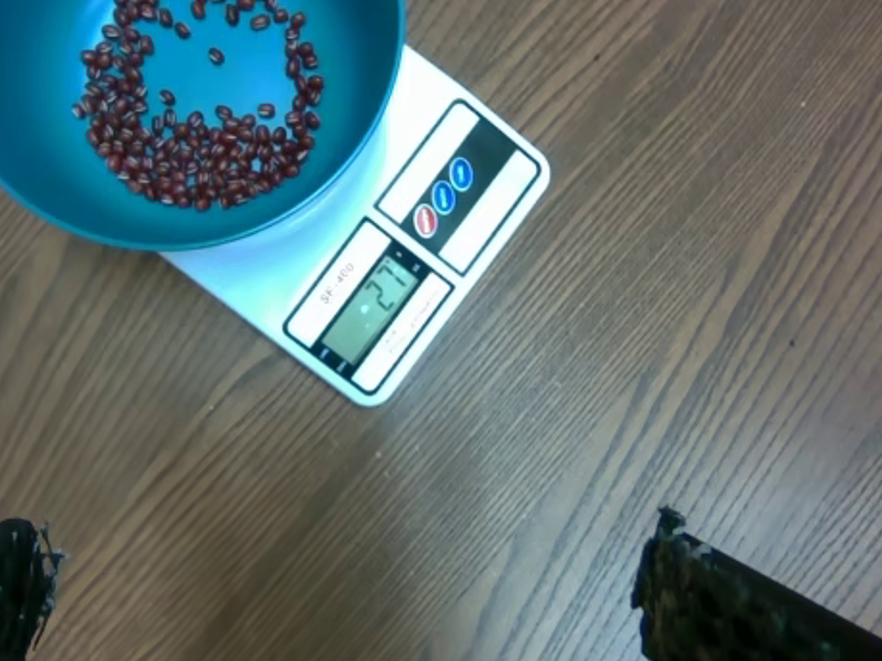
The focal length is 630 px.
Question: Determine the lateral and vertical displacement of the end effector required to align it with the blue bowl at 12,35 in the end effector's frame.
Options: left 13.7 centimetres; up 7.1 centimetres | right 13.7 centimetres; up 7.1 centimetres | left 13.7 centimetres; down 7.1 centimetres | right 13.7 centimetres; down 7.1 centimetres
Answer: left 13.7 centimetres; up 7.1 centimetres

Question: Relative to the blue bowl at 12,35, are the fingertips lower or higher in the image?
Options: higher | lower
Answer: lower

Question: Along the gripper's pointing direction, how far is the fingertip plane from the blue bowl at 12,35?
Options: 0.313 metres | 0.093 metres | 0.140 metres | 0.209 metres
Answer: 0.209 metres

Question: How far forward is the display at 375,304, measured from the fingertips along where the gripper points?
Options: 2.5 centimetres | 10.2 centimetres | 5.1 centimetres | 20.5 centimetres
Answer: 20.5 centimetres

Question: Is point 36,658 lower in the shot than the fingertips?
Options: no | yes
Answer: yes

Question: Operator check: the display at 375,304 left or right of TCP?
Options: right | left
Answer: right

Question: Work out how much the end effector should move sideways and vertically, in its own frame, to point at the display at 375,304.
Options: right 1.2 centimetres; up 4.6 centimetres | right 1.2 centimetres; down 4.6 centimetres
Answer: right 1.2 centimetres; down 4.6 centimetres

